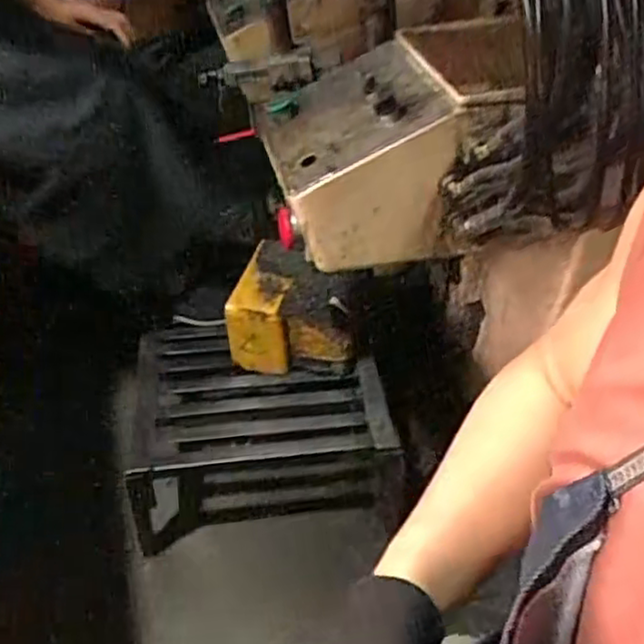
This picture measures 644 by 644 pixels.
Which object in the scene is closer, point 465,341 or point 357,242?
point 357,242

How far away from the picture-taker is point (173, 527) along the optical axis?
1.34m

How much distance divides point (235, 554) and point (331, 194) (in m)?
0.84

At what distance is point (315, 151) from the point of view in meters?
0.88

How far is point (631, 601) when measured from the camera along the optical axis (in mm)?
266

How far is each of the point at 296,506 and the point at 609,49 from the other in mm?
1073

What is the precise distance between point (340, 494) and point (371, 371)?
0.29 m

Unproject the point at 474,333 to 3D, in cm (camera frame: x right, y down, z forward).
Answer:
(29.0, 2.2, 136.7)

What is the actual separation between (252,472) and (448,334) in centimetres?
46.5

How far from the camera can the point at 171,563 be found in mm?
1348

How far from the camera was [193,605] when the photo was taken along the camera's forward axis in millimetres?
1360

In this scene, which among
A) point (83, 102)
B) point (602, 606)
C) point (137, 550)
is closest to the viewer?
point (602, 606)

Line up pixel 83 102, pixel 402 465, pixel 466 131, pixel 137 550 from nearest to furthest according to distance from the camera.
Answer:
pixel 466 131 → pixel 83 102 → pixel 137 550 → pixel 402 465

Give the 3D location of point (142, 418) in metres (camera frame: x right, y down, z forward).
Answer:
(-0.317, 0.170, 1.243)

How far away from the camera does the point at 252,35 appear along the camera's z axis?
1.30 m

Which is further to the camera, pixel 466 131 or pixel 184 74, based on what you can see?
pixel 184 74

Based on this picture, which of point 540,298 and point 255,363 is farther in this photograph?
point 255,363

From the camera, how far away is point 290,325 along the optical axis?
1290 millimetres

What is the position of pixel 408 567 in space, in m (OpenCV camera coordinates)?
(0.046, 0.130, 0.381)

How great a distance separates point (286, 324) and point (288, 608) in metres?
0.59

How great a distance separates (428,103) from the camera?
0.85 meters

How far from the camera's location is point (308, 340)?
1304 millimetres

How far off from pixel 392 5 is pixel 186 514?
998 mm
